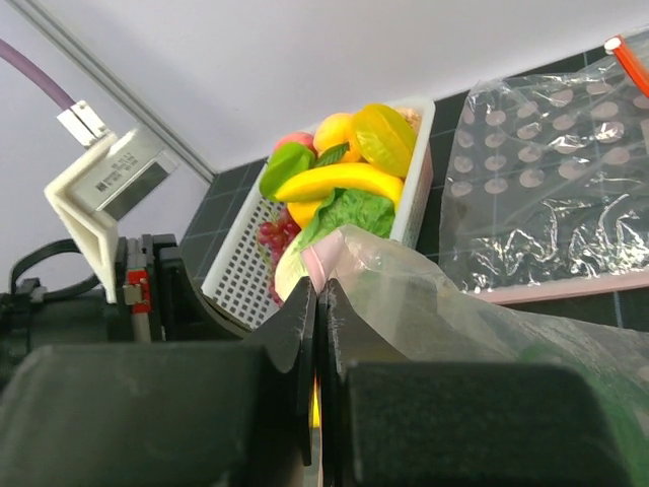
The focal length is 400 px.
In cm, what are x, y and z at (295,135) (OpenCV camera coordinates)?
(-4.3, -15.2, 56.3)

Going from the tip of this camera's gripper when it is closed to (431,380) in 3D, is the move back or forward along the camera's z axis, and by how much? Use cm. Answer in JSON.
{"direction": "back", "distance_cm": 11.6}

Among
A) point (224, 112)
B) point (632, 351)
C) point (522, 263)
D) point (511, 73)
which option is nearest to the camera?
point (632, 351)

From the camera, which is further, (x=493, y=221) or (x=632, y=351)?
(x=493, y=221)

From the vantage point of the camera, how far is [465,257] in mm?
435

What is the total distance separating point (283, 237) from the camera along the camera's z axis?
54.2 centimetres

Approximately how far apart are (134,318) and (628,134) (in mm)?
493

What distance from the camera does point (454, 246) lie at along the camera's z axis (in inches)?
17.78

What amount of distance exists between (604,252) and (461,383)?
0.407 m

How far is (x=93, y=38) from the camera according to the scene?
742 mm

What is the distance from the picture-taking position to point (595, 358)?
0.309m

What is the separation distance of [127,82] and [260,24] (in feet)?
1.168

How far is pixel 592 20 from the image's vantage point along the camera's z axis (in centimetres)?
51.2

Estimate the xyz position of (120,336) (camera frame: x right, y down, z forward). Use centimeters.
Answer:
(-9.2, 4.2, 17.6)

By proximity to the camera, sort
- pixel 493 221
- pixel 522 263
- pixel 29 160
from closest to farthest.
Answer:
1. pixel 522 263
2. pixel 493 221
3. pixel 29 160

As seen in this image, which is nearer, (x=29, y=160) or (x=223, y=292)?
(x=223, y=292)

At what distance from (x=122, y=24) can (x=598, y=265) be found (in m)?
0.814

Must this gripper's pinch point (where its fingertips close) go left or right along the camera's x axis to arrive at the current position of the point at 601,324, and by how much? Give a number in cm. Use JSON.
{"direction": "right", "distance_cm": 23.6}

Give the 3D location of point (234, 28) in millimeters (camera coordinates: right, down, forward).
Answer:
(-152, -354, 653)

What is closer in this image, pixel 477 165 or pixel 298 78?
pixel 477 165

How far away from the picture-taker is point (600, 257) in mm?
359

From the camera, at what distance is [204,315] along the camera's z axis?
206mm

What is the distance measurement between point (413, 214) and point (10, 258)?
2.157 ft

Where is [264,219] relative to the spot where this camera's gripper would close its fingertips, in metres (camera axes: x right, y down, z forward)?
(-0.087, -0.052, 0.428)

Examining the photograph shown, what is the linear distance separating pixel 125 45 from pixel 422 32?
54.7 cm

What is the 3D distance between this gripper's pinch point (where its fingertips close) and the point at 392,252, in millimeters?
57

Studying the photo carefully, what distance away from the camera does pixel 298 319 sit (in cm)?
9.9
